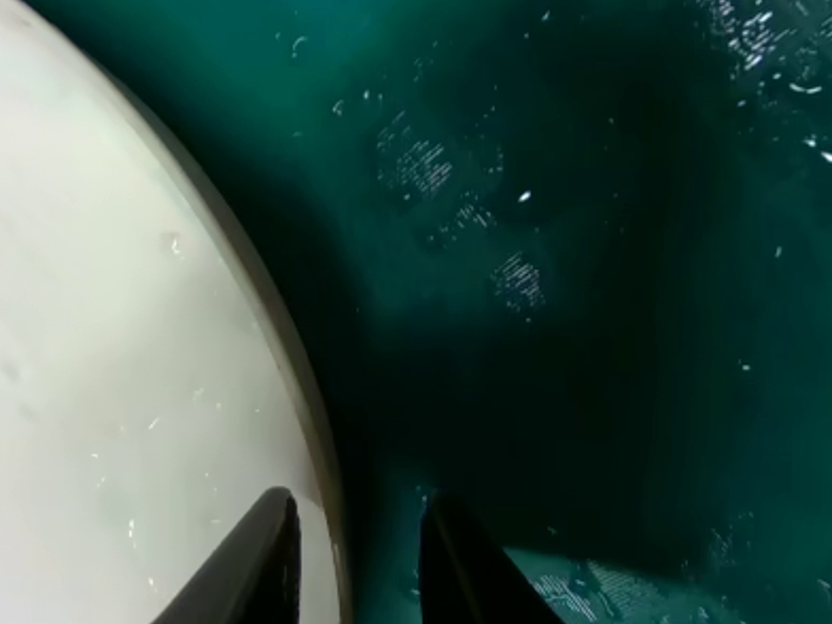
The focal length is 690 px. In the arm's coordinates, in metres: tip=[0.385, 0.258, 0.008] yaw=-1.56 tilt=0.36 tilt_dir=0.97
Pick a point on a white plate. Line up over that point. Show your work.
White plate: pixel (11, 414)
Where the gripper would land: (377, 487)
Error right in the picture ≈ -0.066 m
Error up in the picture ≈ 0.005 m
Picture right, in the arm's axes = (cos(yaw), sin(yaw)) = (cos(-1.56), sin(-1.56)) = (0.011, -1.000)
Picture up, in the arm's axes = (-sin(yaw), cos(yaw)) = (1.000, 0.011)
Move = error right · picture right + error up · picture up = -0.066 · (0.011, -1.000) + 0.005 · (1.000, 0.011) = (0.004, 0.066) m
New position = tip + move = (0.385, 0.258) + (0.004, 0.066) = (0.389, 0.324) m
Distance to move = √(0.004² + 0.066²) = 0.066 m
Lined up already (within 0.02 m)? 0.066 ≥ 0.02, so no
